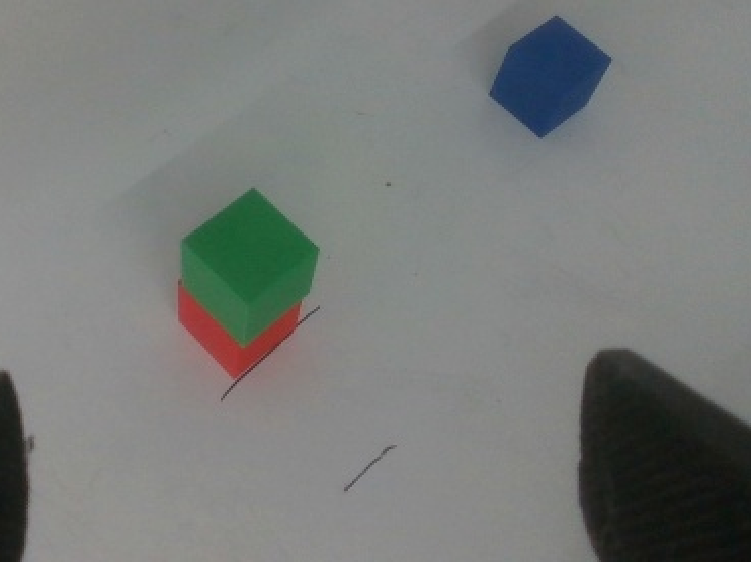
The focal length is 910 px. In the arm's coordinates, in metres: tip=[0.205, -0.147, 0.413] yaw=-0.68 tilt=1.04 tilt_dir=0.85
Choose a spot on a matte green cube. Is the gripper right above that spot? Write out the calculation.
Matte green cube: at (247, 251)
Spot straight below the gripper: below the picture
Gap right in the picture ≈ -0.006 m
Gap up in the picture ≈ 0.208 m
Picture right, in the arm's axes = (cos(yaw), sin(yaw)) = (cos(-0.68), sin(-0.68)) = (0.778, -0.629)
Picture up, in the arm's axes = (-sin(yaw), cos(yaw)) = (0.629, 0.778)
Move = gap right × picture right + gap up × picture up = -0.006 × (0.778, -0.629) + 0.208 × (0.629, 0.778) = (0.126, 0.166) m
Goal = tip + move = (0.205, -0.147) + (0.126, 0.166) = (0.331, 0.019) m
Length of the move = √(0.126² + 0.166²) = 0.208 m
Lined up (within 0.02 m)? 0.208 ≥ 0.02, so no
